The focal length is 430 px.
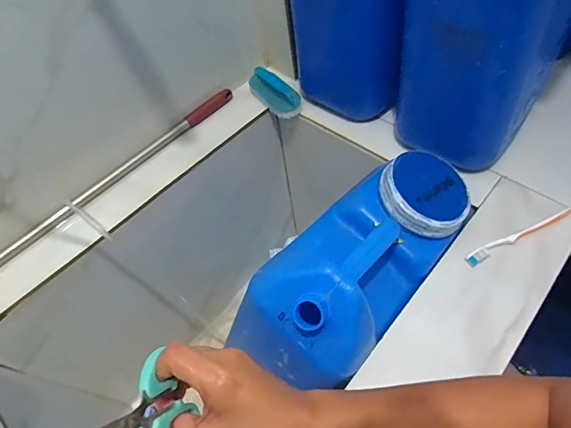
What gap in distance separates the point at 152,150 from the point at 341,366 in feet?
1.53

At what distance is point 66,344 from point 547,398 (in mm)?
715

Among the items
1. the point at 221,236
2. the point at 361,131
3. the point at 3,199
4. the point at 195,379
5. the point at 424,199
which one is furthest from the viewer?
the point at 221,236

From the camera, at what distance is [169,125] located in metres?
0.73

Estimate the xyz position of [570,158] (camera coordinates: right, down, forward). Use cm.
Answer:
(61.6, -12.1, 88.0)

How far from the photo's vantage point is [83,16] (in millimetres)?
549

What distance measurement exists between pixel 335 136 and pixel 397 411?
0.49 meters

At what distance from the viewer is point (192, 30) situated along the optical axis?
2.176 feet

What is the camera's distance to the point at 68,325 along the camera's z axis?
29.79 inches

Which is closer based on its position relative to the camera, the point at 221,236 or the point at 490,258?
the point at 490,258

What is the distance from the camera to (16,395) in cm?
59.7

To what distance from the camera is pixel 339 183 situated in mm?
845

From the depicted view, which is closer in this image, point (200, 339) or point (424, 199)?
point (424, 199)

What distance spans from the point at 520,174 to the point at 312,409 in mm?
875

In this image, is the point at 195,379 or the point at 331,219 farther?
the point at 331,219

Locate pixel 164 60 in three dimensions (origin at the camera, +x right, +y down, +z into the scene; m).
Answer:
(-0.182, -0.233, 0.668)

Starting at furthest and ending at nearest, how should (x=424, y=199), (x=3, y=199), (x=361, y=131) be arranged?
(x=361, y=131) > (x=3, y=199) > (x=424, y=199)

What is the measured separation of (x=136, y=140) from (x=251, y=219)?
1.083 feet

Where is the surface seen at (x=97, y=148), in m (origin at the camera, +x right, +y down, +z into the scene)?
(-0.273, -0.096, 0.650)

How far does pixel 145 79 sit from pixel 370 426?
1.877 ft

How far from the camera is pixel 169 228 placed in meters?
0.81

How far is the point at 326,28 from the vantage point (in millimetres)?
634

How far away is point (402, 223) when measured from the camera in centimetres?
53.6
